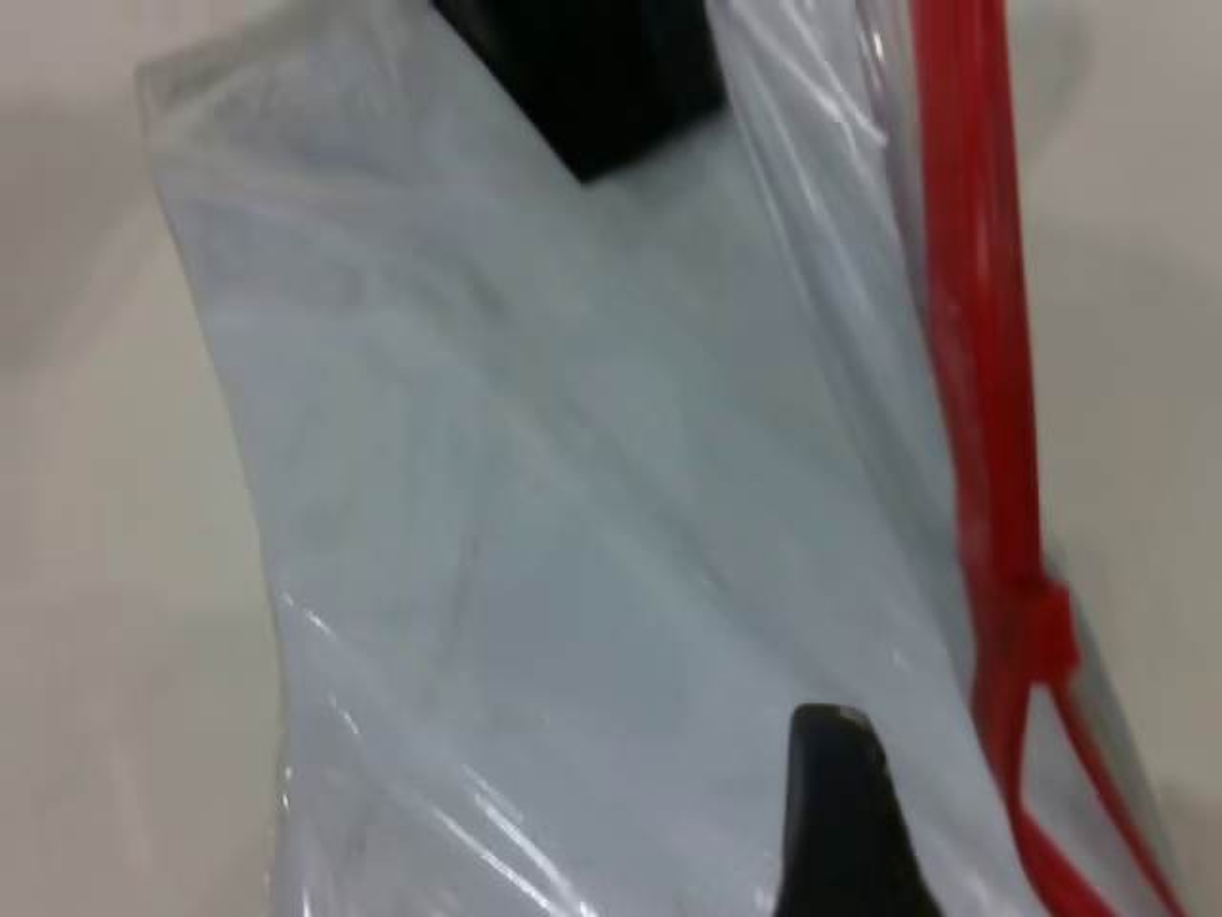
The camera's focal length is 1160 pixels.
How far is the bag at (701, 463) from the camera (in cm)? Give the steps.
Actual span ≈ 20.4 cm
Edges: (262, 536), (1029, 410)
Apparent span = √((1029 − 262)² + (536 − 410)²) = 777 px
Distance from the camera = focal length × actual span ÷ apparent span = 1160 × 20.4 ÷ 777 = 30.5 cm
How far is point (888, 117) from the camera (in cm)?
30.3
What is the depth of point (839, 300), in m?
0.294
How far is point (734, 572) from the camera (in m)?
0.284
